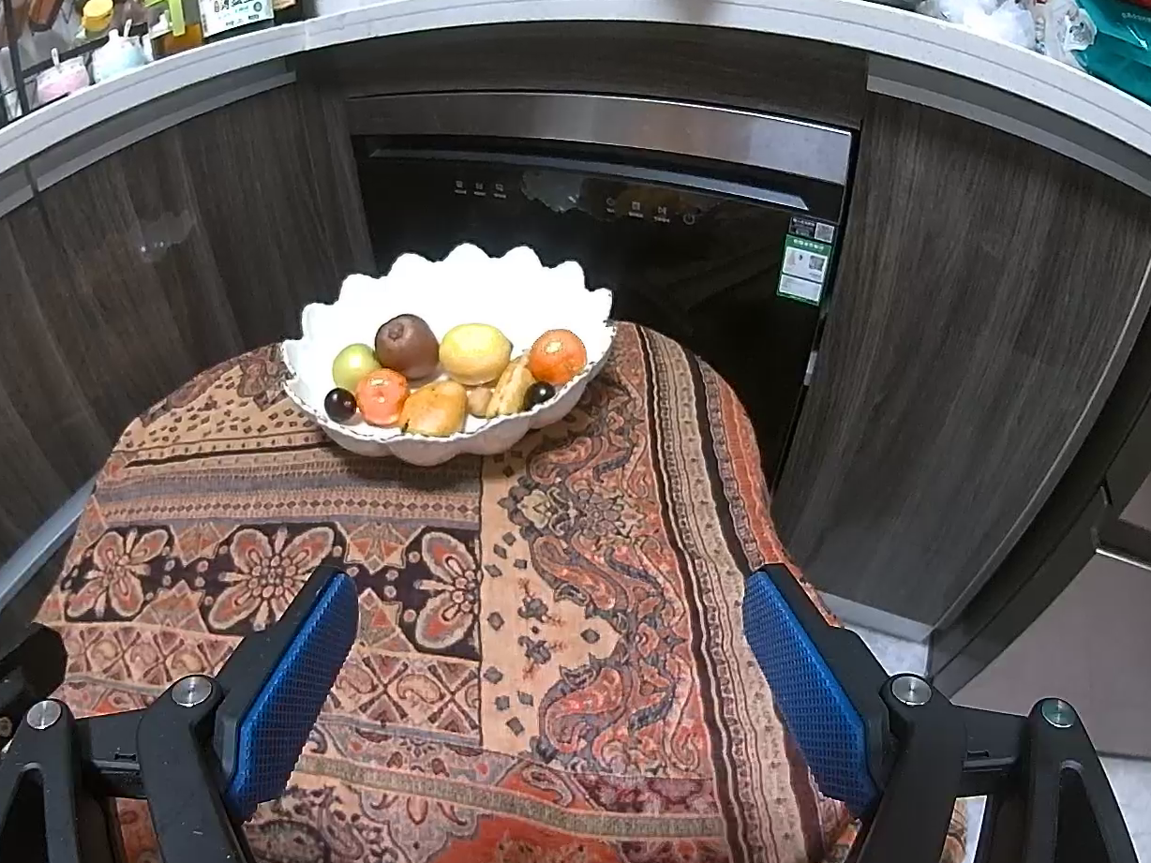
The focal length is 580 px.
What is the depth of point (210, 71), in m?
0.473
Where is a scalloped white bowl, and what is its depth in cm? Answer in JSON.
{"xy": [448, 293], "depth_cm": 57.3}
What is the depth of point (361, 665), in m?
0.315
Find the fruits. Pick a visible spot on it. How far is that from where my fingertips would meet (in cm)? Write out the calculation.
Where the fingertips would meet: at (552, 572), depth ≈ 12.9 cm
Fruits: at (462, 373), depth ≈ 48.0 cm
Forward = object depth - fingertip depth = 48.0 - 12.9 = 35.1 cm
Right of the fingertips ≈ -7.2 cm
Down from the fingertips ≈ -7.0 cm
Straight-line distance = sqrt(forward^2 + right^2 + down^2) = sqrt(35.1^2 + (-7.2)^2 + (-7.0)^2) = 36.5 cm
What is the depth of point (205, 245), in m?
0.576
